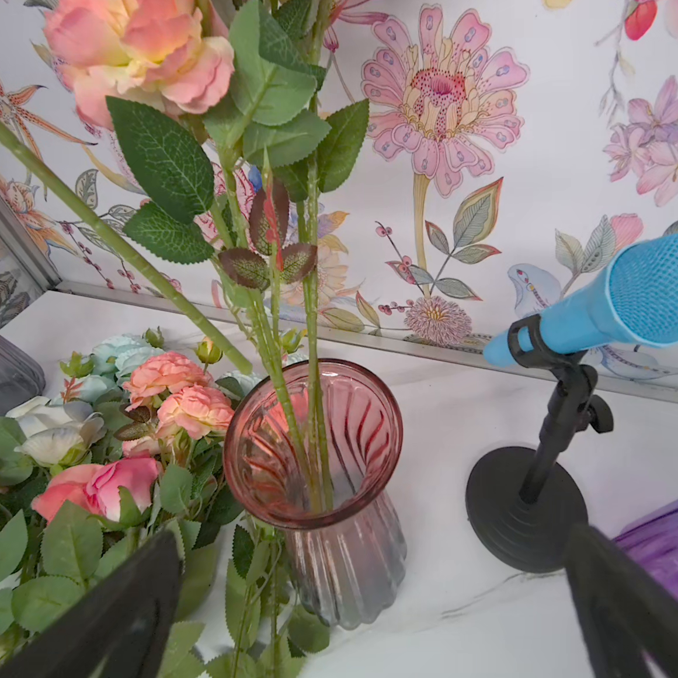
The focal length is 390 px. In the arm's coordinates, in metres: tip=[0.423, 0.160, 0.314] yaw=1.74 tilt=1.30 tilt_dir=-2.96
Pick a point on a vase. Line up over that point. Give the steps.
Vase: at (351, 570)
Where the gripper would land: below the image
Gap right in the image ≈ -0.028 m
Gap up in the image ≈ 0.058 m
Image right, in the arm's axes = (cos(yaw), sin(yaw)) = (cos(1.74), sin(1.74)) = (-0.168, 0.986)
Image up, in the arm's axes = (-sin(yaw), cos(yaw)) = (-0.986, -0.168)
Move = gap right × image right + gap up × image up = -0.028 × (-0.168, 0.986) + 0.058 × (-0.986, -0.168) = (-0.052, -0.037) m
Goal = tip + move = (0.423, 0.160) + (-0.052, -0.037) = (0.371, 0.123) m
Distance to move = √((-0.052)² + (-0.037)²) = 0.064 m
Lined up already (within 0.02 m)? 0.064 ≥ 0.02, so no
